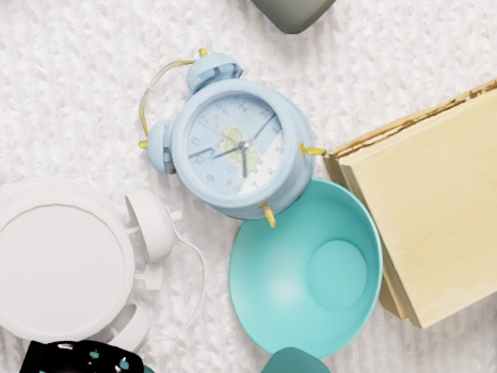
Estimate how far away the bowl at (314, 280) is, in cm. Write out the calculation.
Edges: (318, 178), (318, 358)
Physical size ~ 12.2 cm
Apparent size = 358 - 178 = 180 px
Focal length ~ 980 px
Depth = focal length * physical size / apparent size = 980 * 12.2 / 180 = 66.4 cm
